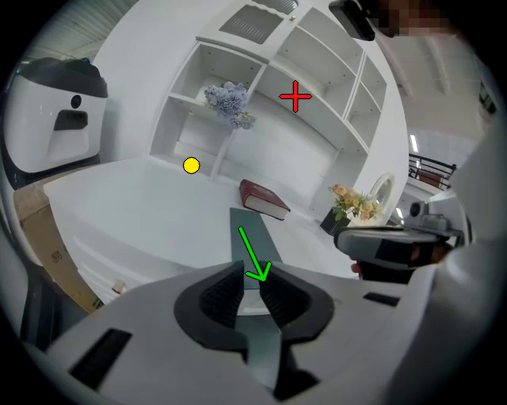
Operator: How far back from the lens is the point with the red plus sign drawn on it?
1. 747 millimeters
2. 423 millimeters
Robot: 2. 423 millimeters
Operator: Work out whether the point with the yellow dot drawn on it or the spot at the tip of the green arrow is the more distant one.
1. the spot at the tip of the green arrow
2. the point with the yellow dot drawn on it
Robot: 2. the point with the yellow dot drawn on it
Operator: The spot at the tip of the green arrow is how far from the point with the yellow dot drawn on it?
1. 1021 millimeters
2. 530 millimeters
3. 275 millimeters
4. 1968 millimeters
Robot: 2. 530 millimeters
